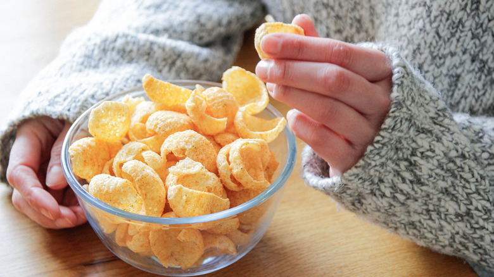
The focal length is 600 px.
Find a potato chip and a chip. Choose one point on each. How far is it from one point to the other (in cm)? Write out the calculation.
Potato chip: at (194, 178), depth ≈ 43.5 cm
Chip: at (194, 202), depth ≈ 41.7 cm
Gap across the image ≈ 1.6 cm
Depth gap = 43.5 - 41.7 = 1.8 cm
Distance = √(gap across the image² + depth gap²) = √(1.6² + 1.8²) = 2.4 cm
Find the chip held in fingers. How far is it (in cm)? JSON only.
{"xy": [273, 30], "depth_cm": 45.3}
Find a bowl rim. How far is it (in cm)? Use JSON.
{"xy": [188, 219], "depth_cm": 40.4}
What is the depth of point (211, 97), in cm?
48.5
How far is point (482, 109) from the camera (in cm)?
54.3
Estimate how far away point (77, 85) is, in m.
0.579
